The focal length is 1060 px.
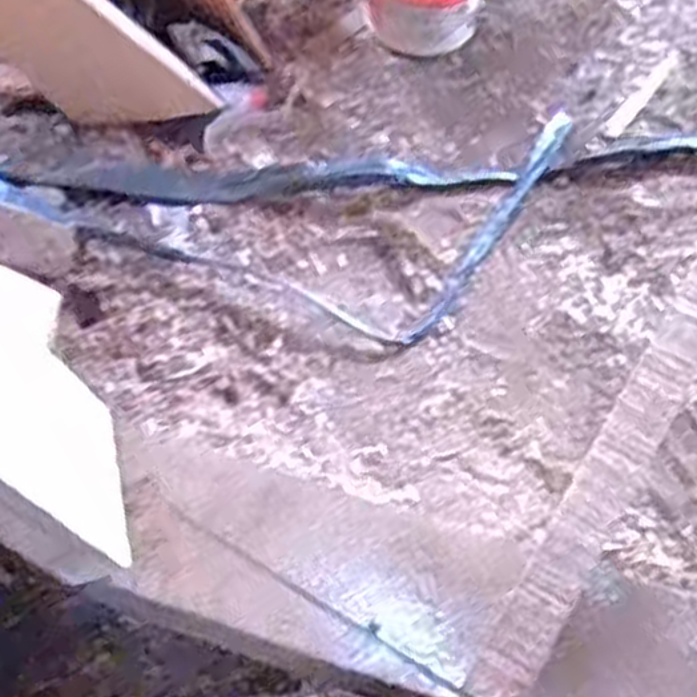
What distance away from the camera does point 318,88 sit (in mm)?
915

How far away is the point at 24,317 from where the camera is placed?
68.3 cm

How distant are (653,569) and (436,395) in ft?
0.62

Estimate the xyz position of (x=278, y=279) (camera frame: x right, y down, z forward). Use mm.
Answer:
(-51, -51, 796)

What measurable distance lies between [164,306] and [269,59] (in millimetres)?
261

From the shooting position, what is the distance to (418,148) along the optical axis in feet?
2.90

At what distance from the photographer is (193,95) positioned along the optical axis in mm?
825

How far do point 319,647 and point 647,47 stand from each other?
2.176 feet

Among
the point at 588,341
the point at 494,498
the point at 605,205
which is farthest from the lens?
the point at 605,205

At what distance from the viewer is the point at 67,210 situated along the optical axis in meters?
0.81

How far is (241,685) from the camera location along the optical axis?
0.59m

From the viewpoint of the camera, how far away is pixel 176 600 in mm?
536

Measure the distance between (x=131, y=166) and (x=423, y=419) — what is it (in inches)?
12.60

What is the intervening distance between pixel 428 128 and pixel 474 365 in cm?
24.0

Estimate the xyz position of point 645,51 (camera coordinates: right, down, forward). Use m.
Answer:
(0.268, -0.268, 0.945)

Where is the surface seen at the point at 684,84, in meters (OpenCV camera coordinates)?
(0.298, -0.234, 0.926)

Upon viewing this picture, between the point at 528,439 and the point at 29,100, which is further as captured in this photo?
the point at 29,100

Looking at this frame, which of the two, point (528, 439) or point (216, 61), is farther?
point (216, 61)

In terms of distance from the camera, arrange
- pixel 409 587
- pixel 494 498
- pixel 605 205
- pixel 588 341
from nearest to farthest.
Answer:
pixel 409 587, pixel 494 498, pixel 588 341, pixel 605 205

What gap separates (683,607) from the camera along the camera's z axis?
508 millimetres

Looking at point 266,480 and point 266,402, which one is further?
point 266,402

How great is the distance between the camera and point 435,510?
68.3cm

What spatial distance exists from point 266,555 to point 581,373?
0.31 meters
